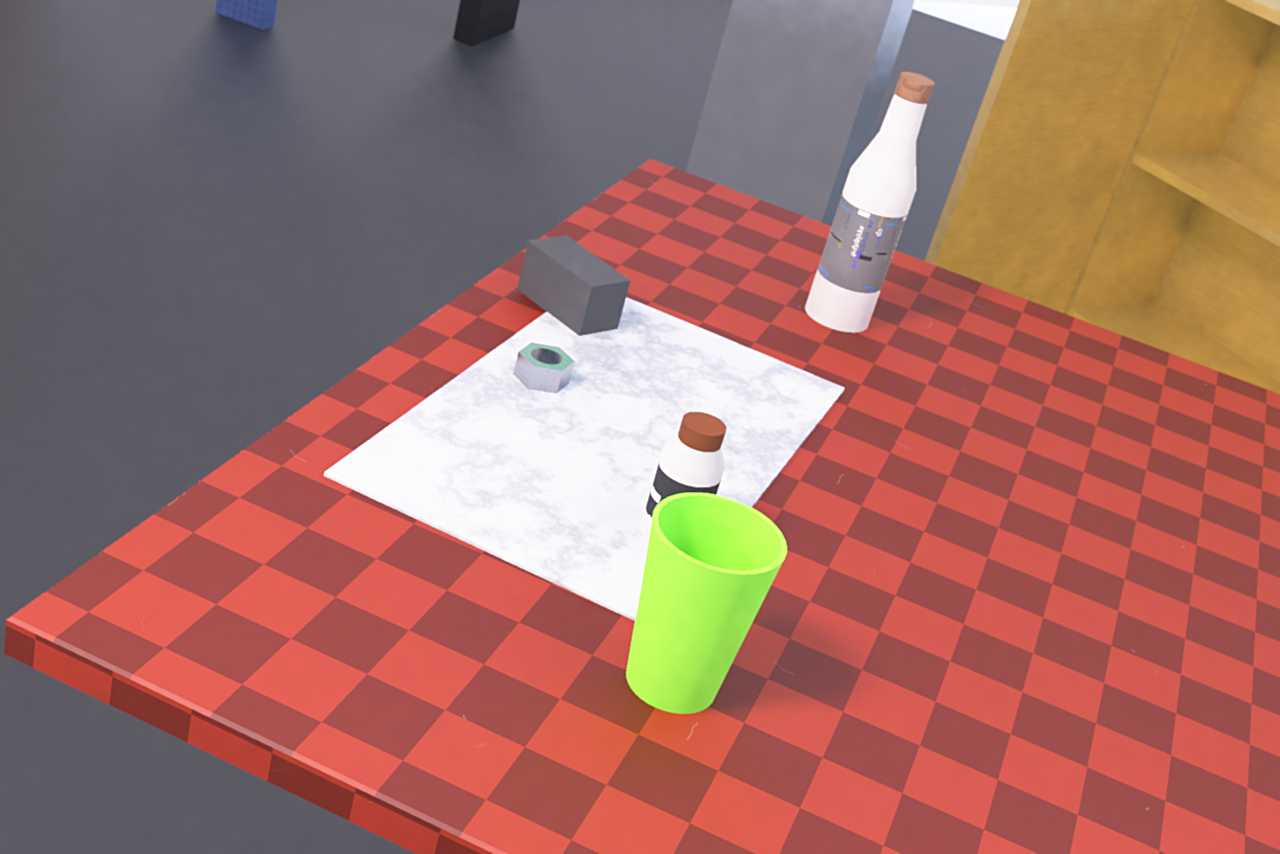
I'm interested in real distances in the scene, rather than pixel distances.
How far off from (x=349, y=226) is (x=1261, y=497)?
190.5cm

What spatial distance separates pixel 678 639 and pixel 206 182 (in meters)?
2.240

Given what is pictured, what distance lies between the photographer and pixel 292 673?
886 millimetres

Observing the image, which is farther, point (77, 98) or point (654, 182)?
point (77, 98)

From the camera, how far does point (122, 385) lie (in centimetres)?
227.5

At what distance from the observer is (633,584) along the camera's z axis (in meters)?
1.035

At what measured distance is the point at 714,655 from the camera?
35.98 inches

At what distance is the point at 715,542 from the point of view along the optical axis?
95.0 cm

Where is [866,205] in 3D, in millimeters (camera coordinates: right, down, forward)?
(197, -193, 1405)

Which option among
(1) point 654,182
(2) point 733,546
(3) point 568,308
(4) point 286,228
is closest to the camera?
(2) point 733,546

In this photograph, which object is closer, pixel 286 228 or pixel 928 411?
pixel 928 411

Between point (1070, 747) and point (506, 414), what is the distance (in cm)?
45.6

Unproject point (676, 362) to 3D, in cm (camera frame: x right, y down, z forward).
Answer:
(3.0, -5.3, 132.1)

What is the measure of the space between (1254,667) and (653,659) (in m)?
0.478

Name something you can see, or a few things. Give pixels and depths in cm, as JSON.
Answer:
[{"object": "block", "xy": [573, 285], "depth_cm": 131.2}, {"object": "cup", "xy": [698, 597], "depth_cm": 88.6}]

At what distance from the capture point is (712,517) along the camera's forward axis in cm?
94.4

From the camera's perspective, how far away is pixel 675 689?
0.927m

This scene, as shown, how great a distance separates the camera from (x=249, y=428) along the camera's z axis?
2.260 meters
